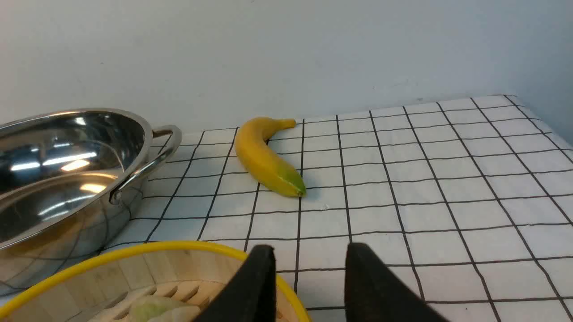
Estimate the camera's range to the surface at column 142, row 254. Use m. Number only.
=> 0.302
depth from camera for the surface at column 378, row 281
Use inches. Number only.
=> 3.6
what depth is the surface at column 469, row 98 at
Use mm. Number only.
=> 579
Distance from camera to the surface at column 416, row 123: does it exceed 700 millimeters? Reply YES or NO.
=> NO
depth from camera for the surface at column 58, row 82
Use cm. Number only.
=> 56.0
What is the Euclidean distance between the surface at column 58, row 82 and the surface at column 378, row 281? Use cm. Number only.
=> 59.8
